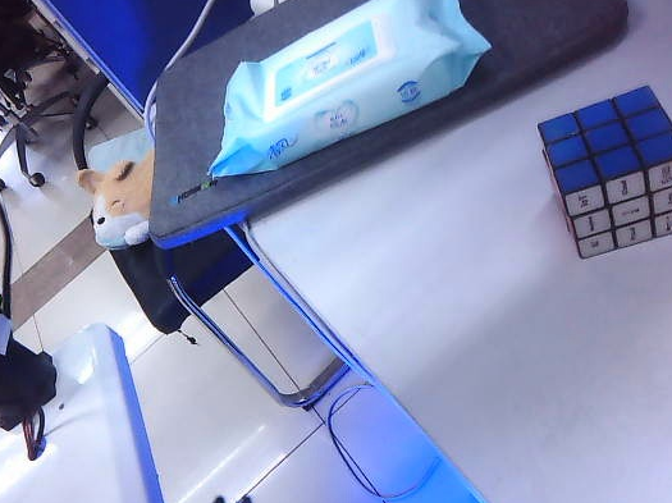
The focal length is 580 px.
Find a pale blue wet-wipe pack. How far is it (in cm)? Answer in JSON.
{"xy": [405, 49], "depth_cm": 42.6}
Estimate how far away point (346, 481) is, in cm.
116.8
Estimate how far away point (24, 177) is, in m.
2.952
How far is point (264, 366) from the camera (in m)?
1.456
